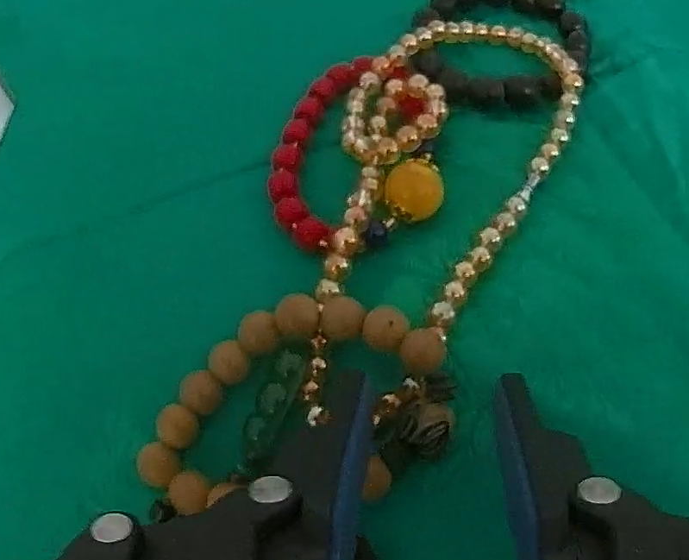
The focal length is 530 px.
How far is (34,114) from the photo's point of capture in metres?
0.20

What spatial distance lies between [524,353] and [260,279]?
0.08 metres

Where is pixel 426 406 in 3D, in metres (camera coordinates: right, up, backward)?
(0.019, -0.031, -0.125)

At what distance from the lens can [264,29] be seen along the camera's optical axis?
20.3 centimetres

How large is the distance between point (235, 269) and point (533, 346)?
87 millimetres

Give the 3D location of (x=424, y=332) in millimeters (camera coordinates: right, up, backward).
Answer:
(20, -13, -131)

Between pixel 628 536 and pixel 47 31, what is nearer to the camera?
pixel 628 536

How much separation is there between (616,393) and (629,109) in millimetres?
106

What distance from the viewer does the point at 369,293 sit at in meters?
0.15

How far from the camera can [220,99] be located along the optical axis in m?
0.19

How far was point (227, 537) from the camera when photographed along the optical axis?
72mm

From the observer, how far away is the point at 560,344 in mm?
134

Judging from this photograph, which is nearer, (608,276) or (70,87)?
(608,276)

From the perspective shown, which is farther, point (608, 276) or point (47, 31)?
point (47, 31)

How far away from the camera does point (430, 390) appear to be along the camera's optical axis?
0.417 feet

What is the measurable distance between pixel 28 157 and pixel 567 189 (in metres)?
0.20

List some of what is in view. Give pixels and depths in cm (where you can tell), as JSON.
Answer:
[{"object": "brown wooden bead bracelet", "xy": [227, 365]}, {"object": "black bead bracelet", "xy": [503, 46]}, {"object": "red bead bracelet", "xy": [290, 163]}, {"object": "yellow ball", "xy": [414, 194], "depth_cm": 14.9}, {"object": "long gold bead necklace", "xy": [503, 227]}, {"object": "dark carved bead", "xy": [425, 434], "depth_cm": 12.2}]

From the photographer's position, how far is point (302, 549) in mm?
74
